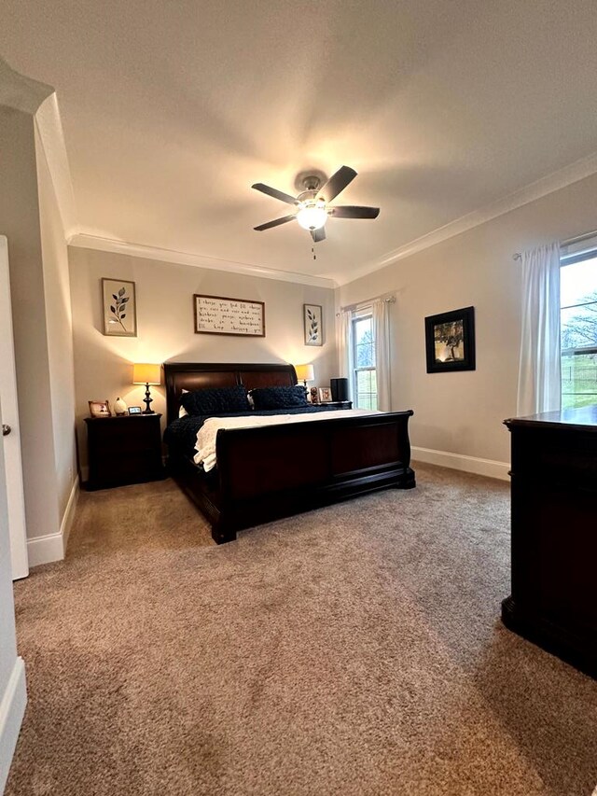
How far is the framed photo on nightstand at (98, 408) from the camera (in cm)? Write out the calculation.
Edge pixels: (88, 409), (110, 409)
Real size ≈ 25.1 cm
Size in pixels = 110 - 88 = 22 px
Focal length ≈ 330 px
Distance = focal length · real size / size in pixels = 330 · 25.1 / 22 = 376.5 cm
